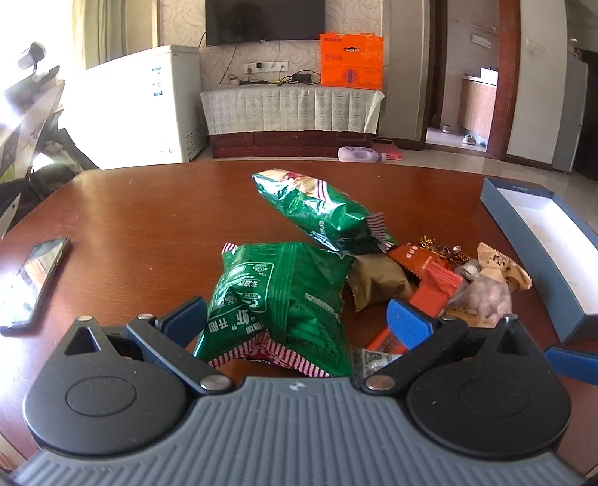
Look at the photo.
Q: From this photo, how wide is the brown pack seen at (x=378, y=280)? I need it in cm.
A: 4.9 cm
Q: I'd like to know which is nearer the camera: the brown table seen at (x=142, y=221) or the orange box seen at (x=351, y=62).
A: The brown table
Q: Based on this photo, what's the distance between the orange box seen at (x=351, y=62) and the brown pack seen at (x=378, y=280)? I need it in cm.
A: 176.6 cm
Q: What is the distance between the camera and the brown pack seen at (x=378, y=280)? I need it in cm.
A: 21.5 cm
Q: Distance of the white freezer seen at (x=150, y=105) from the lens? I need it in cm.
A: 151.2 cm
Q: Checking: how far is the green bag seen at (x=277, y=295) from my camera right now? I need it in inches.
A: 5.9 in
